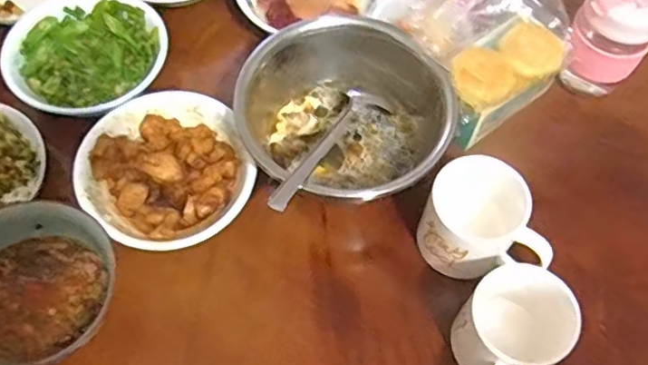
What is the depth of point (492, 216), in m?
0.552
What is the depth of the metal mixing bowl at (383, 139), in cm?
64.3
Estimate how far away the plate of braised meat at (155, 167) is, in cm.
62.3
